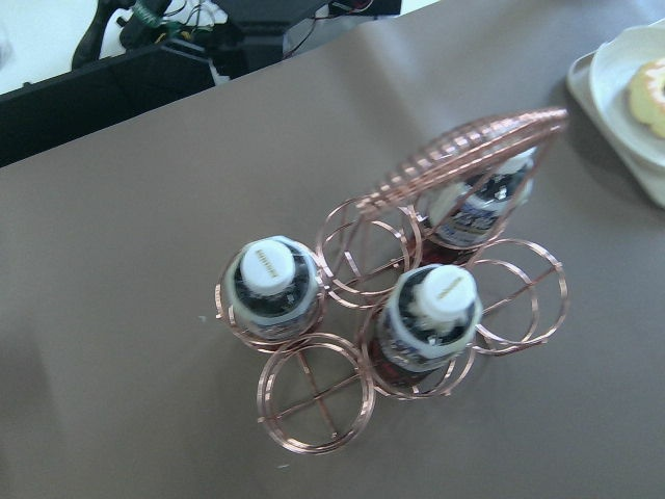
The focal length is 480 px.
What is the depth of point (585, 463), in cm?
41.4
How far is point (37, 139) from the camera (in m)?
0.57
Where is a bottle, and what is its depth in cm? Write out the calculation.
Position in the image: (430, 316)
Opposite edges: (386, 305), (466, 345)
Apparent size = √((466 - 386)² + (345 - 305)²) = 89 px
Real size ≈ 5.7 cm
Distance = focal length · real size / apparent size = 480 · 5.7 / 89 = 30.7 cm
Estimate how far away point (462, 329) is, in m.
0.30
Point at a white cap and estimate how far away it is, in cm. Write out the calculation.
Position in the image: (266, 264)
Opposite edges: (260, 240), (275, 293)
Apparent size = √((275 - 260)² + (293 - 240)²) = 55 px
Real size ≈ 3.7 cm
Distance = focal length · real size / apparent size = 480 · 3.7 / 55 = 32.3 cm
